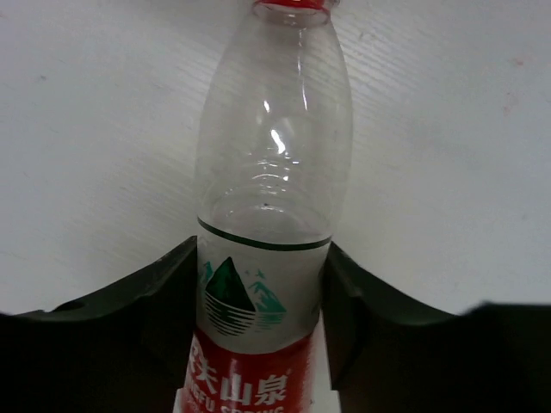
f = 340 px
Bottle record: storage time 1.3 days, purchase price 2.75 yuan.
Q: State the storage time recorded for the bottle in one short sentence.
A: The bottle's recorded storage time is 1.3 days.
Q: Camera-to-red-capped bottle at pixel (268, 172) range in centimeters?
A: 15.7
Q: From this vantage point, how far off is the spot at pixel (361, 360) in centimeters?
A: 7.5
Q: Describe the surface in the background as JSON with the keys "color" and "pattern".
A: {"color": "whitish grey", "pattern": "mostly plain"}
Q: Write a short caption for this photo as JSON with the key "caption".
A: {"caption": "A clear plastic bottle with a red and white label between two dark gripper fingers"}
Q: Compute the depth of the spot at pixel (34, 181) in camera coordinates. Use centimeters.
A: 17.2
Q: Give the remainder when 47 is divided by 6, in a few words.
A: The remainder is 5
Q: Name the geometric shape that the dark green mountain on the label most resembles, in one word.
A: Triangle
